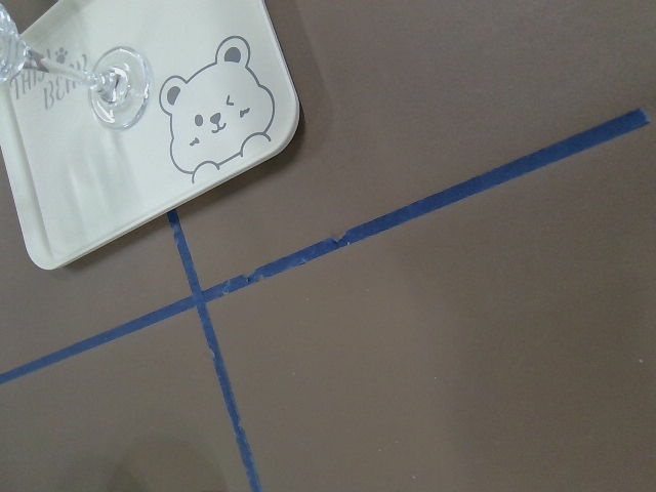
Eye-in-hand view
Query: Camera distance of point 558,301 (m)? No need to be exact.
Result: 0.28 metres.
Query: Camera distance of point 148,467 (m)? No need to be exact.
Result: 0.41 metres.
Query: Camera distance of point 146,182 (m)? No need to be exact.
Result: 0.40 metres.
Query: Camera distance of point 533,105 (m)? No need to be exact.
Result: 0.28 metres.
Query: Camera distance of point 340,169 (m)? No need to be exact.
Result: 0.33 metres.
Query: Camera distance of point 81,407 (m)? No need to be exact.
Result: 0.44 metres.
